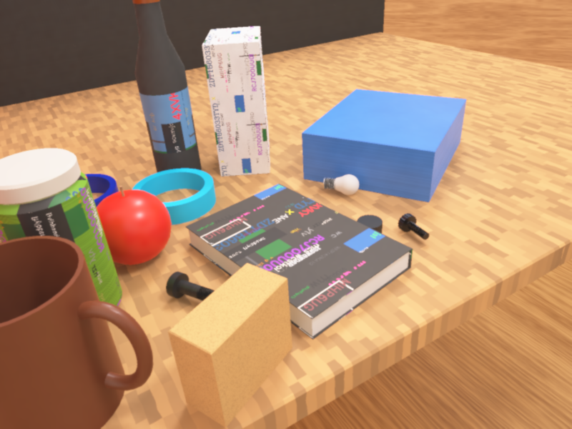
Measured from the camera, the bolt near (x=410, y=225) is 47.5 centimeters away.
The estimated distance from the book near (x=303, y=253) to the mug near (x=60, y=340) is 21.9 centimeters.
The 3D distance between the bolt near (x=410, y=225) and the box near (x=385, y=142) comes to 10.7 centimeters.
Seen from the camera, the mug near (x=60, y=340) lies at a depth of 26.7 centimeters.
A string stretched from the spot at (x=20, y=26) to the spot at (x=392, y=226) would measure 84.3 centimeters.
The book near (x=303, y=253) appears at a camera distance of 42.7 centimeters.
Depth comparison of the box near (x=385, y=142) and the spot at (x=9, y=150): the farther is the spot at (x=9, y=150).
The real-world distance between the spot at (x=434, y=254) and the spot at (x=218, y=25) is approximately 87.5 centimeters.
